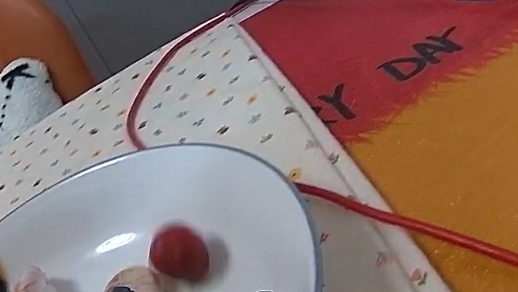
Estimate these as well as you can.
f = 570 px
What does the small red fruit near x=179, y=252 measure across? [mm] -> 25
Tell me how far into the scene the small red fruit near x=179, y=252 sits, measured from the camera. [mm] -> 224
